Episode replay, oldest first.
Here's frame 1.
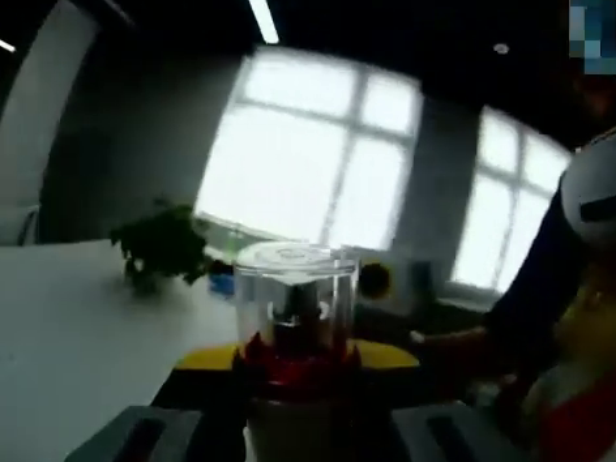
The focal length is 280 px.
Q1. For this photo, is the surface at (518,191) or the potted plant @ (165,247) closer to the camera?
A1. I'd say the potted plant @ (165,247).

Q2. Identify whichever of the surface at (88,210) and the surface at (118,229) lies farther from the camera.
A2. the surface at (88,210)

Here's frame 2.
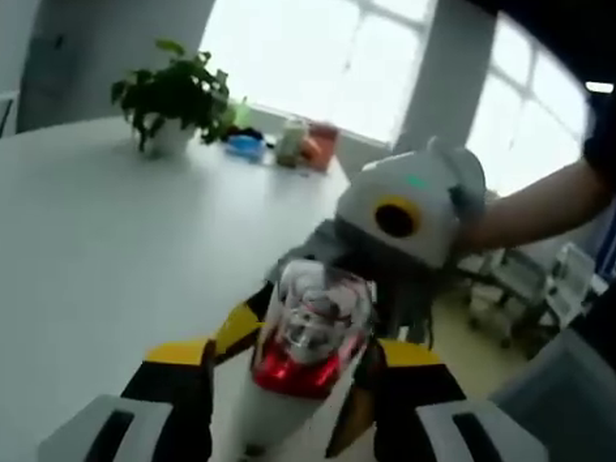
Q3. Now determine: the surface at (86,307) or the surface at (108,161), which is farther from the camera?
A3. My answer is the surface at (108,161).

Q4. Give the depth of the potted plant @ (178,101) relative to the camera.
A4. Around 0.60 m.

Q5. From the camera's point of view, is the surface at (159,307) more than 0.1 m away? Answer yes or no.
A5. Yes

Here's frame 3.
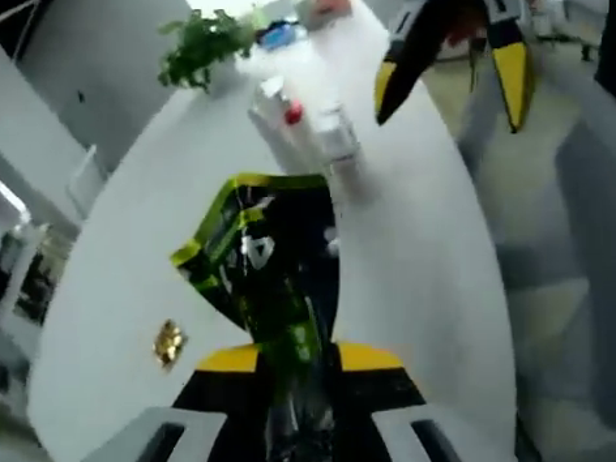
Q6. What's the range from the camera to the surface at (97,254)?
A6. Roughly 0.62 m from the viewpoint.

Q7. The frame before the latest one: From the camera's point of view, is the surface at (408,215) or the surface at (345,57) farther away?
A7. It would be the surface at (345,57).

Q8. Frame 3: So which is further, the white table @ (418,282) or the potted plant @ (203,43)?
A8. the potted plant

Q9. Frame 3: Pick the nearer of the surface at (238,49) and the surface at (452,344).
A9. The surface at (452,344) sits closer.

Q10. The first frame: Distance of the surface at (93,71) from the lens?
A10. 2.35 m, roughly.

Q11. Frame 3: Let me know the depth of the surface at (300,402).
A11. Its depth is about 0.10 m.

